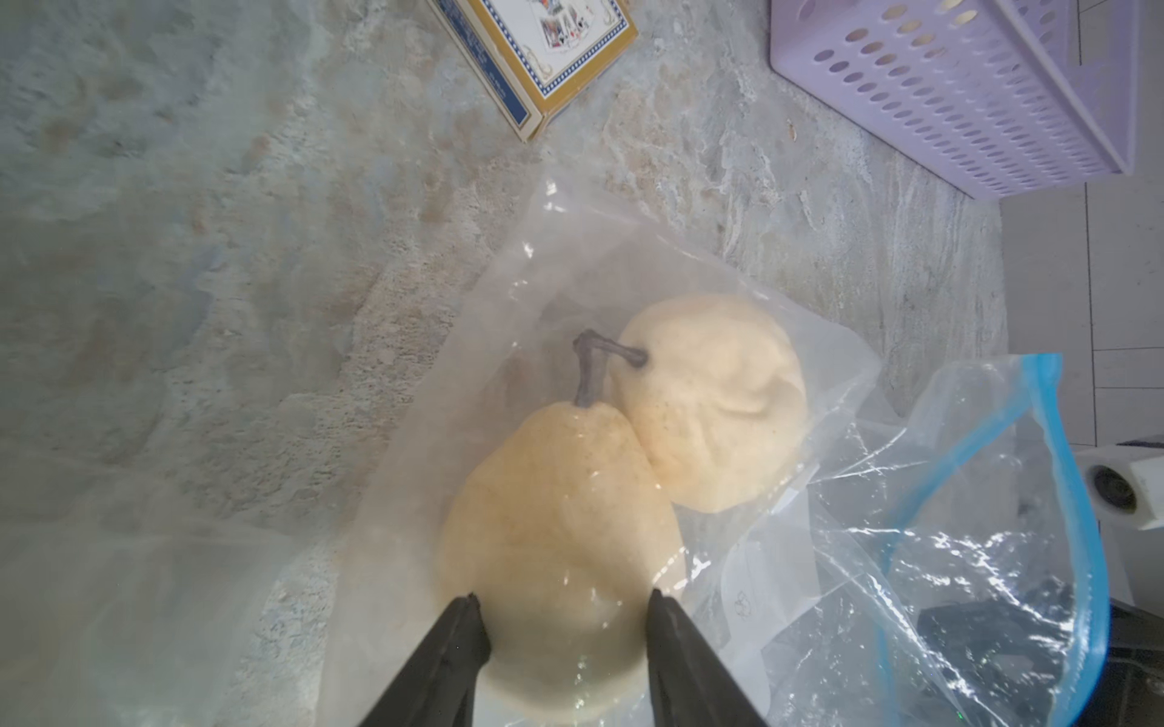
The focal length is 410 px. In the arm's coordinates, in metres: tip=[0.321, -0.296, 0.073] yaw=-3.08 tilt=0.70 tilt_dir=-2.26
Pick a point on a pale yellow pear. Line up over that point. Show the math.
Pale yellow pear: at (553, 535)
Going straight down, the gripper lands at: (566, 610)
Error right in the picture ≈ -0.006 m
Error up in the picture ≈ 0.019 m
Picture right, in the arm's axes = (cos(yaw), sin(yaw)) = (cos(-3.08), sin(-3.08)) = (-0.998, -0.062)
Picture up, in the arm's axes = (-sin(yaw), cos(yaw)) = (0.062, -0.998)
Move = error right × picture right + error up × picture up = -0.006 × (-0.998, -0.062) + 0.019 × (0.062, -0.998) = (0.007, -0.019) m
Goal = tip + move = (0.321, -0.296) + (0.007, -0.019) = (0.328, -0.315) m
Length of the move = √(0.007² + (-0.019)²) = 0.02025 m
Already lined up (within 0.02 m)? 0.02025 ≥ 0.02, so no
